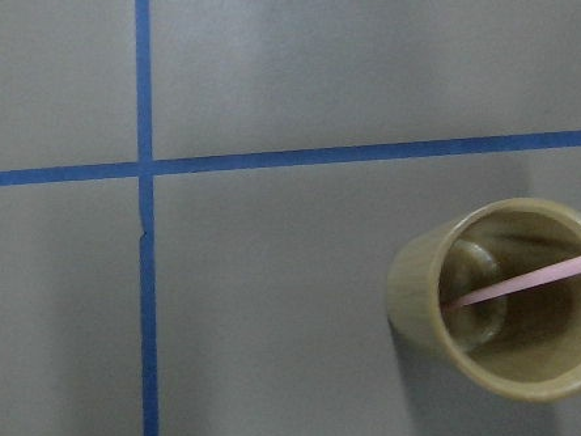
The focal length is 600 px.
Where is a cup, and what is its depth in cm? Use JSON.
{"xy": [542, 343], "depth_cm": 30.2}
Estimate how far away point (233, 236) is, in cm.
38.7
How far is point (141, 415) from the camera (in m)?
0.376
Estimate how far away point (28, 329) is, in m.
0.390
